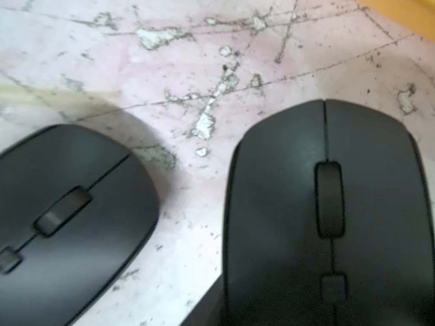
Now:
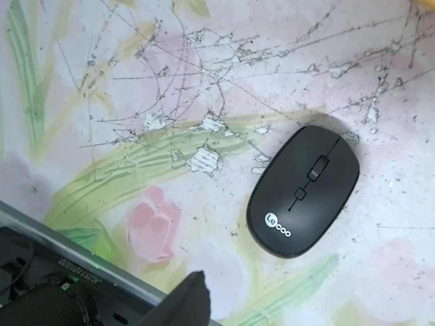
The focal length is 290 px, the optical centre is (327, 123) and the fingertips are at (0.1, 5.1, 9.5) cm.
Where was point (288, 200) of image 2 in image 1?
out of view
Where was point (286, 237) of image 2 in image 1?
out of view
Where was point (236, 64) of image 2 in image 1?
out of view
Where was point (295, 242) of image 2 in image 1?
out of view
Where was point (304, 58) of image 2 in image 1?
out of view
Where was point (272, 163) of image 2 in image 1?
out of view
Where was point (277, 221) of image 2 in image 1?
out of view
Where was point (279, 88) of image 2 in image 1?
[29, 42]
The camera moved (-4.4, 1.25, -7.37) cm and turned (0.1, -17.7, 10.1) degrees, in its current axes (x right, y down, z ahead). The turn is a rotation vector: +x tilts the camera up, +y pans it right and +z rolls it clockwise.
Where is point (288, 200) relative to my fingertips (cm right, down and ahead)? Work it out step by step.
Match in image 1: out of view, so can't triangulate
Depth by eye ≈ 19.5 cm
Right of the camera ≈ -2.6 cm
Down from the camera ≈ 4.8 cm
From the fingertips = (right, down, depth) - fingertips = (-2.6, 4.8, 19.5) - (0.1, 5.1, 9.5) = (-2.7, -0.3, 10.0) cm
Between the fingers? no
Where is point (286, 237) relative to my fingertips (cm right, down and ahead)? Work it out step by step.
Match in image 1: out of view, so can't triangulate
Depth by eye ≈ 19.7 cm
Right of the camera ≈ -2.8 cm
Down from the camera ≈ 7.3 cm
From the fingertips = (right, down, depth) - fingertips = (-2.8, 7.3, 19.7) - (0.1, 5.1, 9.5) = (-2.9, 2.2, 10.2) cm
Between the fingers? no
